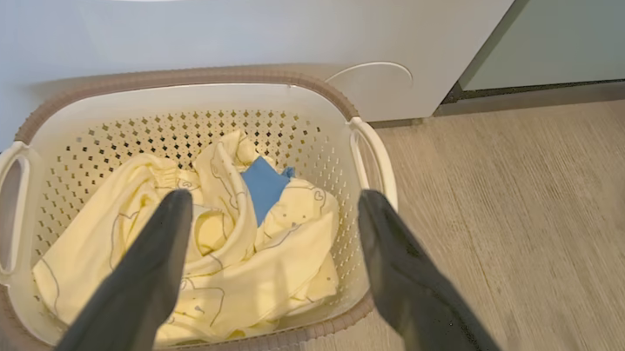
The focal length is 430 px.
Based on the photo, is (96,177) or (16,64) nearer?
(16,64)

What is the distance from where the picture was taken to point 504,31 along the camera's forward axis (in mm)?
402

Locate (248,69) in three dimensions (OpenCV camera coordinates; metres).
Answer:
(-0.058, -0.096, 0.378)

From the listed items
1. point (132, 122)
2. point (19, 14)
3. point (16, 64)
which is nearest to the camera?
point (19, 14)

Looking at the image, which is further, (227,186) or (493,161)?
(493,161)

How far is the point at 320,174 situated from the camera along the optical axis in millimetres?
416

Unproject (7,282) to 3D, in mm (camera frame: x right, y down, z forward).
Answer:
(-210, 75, 279)

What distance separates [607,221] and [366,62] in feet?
1.209

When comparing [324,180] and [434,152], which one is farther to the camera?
[434,152]

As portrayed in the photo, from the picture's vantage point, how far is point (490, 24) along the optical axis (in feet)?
1.279

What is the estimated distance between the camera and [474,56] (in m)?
0.444

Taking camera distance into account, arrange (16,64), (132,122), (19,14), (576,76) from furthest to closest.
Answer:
(576,76) > (132,122) > (16,64) > (19,14)

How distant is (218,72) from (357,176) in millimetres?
153

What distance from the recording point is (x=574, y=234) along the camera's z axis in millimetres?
522

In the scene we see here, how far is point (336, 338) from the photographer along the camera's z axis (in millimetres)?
429

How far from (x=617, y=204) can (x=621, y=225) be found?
0.029 m

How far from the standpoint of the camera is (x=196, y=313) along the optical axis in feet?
1.114

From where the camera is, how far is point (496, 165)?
551 millimetres

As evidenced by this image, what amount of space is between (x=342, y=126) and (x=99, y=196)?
8.73 inches

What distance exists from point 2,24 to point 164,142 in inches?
6.71

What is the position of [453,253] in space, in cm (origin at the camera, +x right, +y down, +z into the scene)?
(15.3, 8.5, 48.7)

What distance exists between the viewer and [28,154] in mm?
324

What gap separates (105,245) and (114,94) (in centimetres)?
13.0
